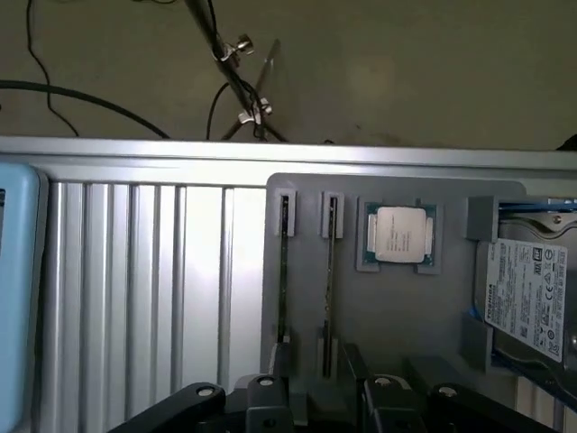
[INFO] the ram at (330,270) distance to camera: 28 centimetres
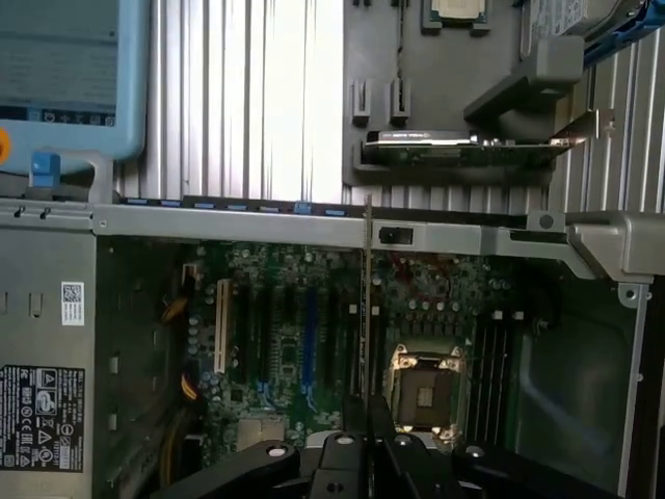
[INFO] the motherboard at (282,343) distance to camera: 39 centimetres
